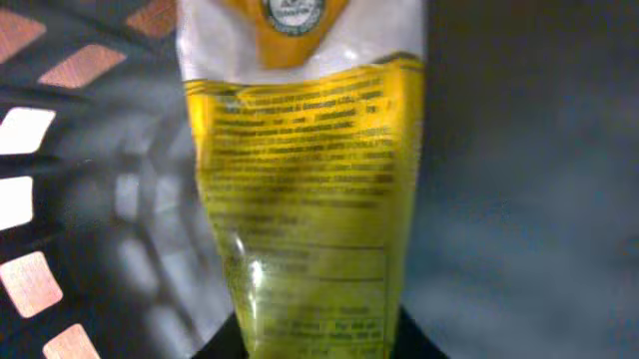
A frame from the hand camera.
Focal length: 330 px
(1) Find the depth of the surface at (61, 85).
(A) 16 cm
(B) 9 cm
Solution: B
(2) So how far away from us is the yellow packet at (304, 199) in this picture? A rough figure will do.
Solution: 7 cm
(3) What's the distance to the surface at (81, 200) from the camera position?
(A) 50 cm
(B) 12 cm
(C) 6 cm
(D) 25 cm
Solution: B
